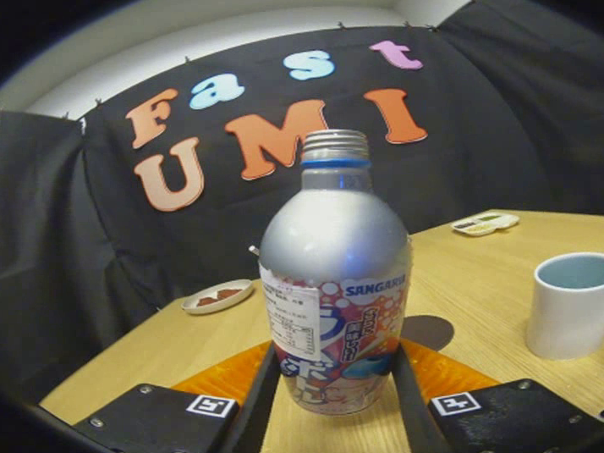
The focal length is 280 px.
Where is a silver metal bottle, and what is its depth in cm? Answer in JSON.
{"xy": [334, 269], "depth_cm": 9.1}
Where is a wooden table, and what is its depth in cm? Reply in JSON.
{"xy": [507, 269], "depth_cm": 32.5}
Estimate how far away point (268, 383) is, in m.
0.106
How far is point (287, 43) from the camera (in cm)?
70.6
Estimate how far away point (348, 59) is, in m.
0.721
